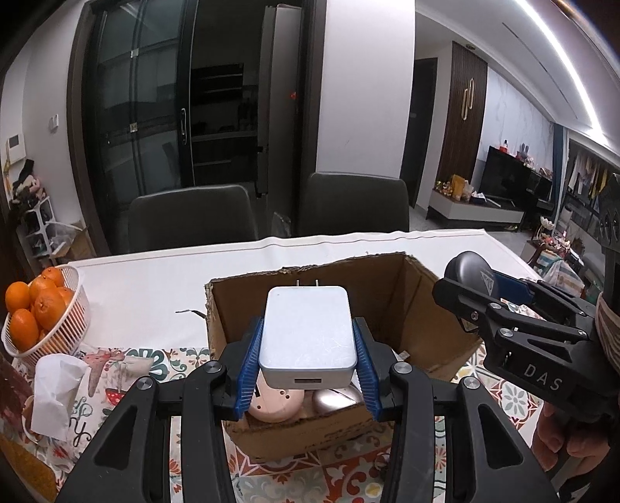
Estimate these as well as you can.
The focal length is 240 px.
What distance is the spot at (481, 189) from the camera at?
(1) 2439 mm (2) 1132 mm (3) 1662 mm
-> (1) 2439 mm
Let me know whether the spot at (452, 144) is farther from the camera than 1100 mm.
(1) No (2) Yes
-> (2) Yes
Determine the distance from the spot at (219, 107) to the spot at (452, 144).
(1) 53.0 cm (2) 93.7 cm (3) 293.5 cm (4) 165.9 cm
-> (3) 293.5 cm
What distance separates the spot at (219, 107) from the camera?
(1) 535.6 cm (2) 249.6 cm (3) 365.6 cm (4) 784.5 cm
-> (2) 249.6 cm
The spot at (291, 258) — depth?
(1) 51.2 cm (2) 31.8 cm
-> (1) 51.2 cm
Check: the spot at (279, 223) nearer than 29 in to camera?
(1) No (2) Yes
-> (1) No
